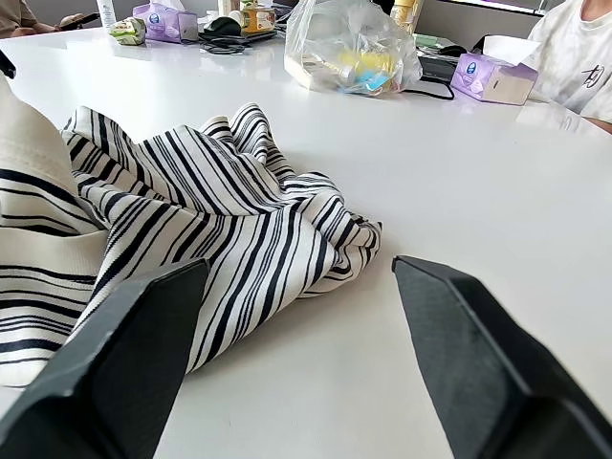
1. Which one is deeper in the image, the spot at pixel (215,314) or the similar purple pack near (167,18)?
The similar purple pack near (167,18), it's more distant.
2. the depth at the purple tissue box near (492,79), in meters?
Around 0.536 m.
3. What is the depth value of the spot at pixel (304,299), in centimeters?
It's roughly 15.7 cm from the lens.
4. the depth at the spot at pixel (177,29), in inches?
Looks like 26.3 in.
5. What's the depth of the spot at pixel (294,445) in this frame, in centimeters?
Looks like 10.5 cm.
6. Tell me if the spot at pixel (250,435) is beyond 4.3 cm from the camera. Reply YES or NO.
YES
